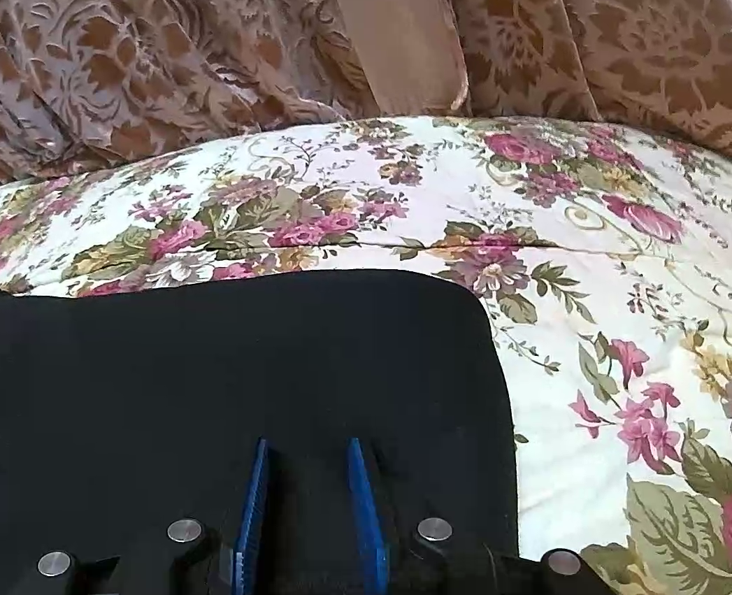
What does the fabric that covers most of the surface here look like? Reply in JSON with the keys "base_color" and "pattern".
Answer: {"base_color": "white", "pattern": "floral"}
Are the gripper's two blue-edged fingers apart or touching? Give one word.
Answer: Apart
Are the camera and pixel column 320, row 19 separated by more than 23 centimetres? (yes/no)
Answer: Yes.
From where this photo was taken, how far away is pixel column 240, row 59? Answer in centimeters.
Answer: Approx. 42.6 centimetres.
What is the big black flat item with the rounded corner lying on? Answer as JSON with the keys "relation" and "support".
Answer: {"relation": "on", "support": "flowered fabric"}
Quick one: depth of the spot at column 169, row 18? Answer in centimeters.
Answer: Approx. 36.8 centimetres.
